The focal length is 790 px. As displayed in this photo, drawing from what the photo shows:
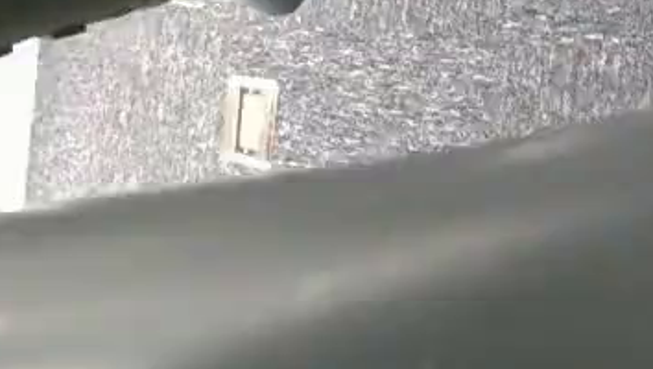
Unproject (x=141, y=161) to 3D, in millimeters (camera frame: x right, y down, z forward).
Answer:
(-225, -29, 976)

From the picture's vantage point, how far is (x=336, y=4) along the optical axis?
717mm

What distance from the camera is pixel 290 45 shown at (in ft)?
2.511

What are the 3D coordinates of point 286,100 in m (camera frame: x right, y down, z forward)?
(-0.038, -0.083, 0.773)

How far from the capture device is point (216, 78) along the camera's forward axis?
0.863 meters

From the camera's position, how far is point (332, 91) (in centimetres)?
72.6

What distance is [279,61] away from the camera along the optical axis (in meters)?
0.781

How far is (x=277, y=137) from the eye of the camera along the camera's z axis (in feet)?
2.589

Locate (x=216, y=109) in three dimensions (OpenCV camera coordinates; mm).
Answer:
(-119, -83, 869)

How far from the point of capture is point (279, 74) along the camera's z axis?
78.2 centimetres

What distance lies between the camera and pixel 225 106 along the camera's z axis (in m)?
0.859

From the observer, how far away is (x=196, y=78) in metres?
0.890
